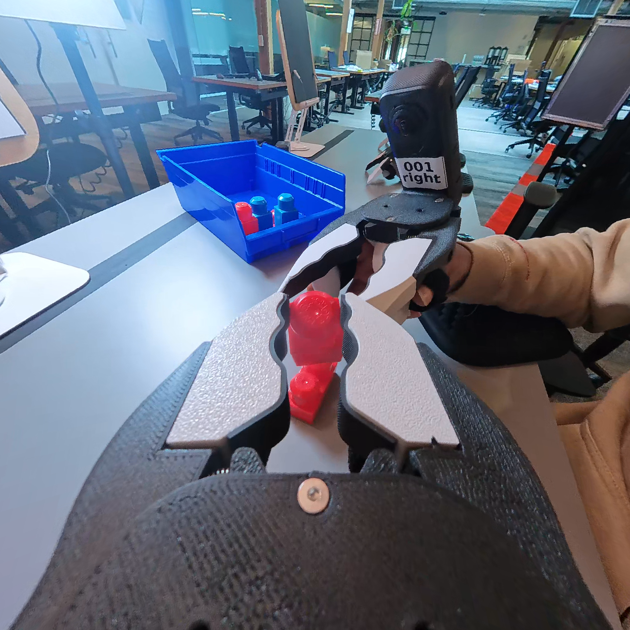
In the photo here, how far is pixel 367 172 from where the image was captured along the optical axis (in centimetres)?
92.6

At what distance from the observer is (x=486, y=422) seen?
2.68 inches

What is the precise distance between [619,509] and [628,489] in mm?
20

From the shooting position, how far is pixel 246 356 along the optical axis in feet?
0.29

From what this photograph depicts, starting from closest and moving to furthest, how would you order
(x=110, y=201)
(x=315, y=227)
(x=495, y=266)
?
(x=495, y=266), (x=315, y=227), (x=110, y=201)

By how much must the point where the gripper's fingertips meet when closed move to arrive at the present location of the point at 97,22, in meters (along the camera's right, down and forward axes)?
(-0.365, -0.484, 0.300)

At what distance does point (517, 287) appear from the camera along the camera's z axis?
301 millimetres

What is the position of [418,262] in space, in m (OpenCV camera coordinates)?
(0.067, -0.034, 0.171)

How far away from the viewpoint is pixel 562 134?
308.0cm

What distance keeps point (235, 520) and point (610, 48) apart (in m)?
1.82

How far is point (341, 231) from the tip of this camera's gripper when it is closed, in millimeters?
101

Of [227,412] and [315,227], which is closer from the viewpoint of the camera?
[227,412]

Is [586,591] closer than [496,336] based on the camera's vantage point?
Yes

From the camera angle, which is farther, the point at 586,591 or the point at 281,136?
the point at 281,136

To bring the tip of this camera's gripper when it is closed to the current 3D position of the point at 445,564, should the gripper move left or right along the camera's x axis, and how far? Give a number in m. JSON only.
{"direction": "right", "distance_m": 0.021}

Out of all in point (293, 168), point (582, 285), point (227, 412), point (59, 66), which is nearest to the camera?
point (227, 412)

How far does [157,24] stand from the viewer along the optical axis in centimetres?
426.1

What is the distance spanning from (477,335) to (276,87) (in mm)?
3401

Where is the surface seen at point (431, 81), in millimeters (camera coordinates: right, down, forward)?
(68, -136, 154)

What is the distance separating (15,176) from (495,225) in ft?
9.70

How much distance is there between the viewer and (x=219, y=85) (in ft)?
8.84

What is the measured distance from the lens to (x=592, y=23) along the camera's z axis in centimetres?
102.0

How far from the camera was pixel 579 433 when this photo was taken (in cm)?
25.4

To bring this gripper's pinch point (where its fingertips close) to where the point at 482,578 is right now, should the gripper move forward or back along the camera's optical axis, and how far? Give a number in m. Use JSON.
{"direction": "back", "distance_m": 0.104}

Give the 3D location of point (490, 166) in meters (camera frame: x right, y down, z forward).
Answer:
(2.431, -2.058, 3.671)

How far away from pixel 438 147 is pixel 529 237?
54.80 inches

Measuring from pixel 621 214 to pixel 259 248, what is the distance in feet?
3.33
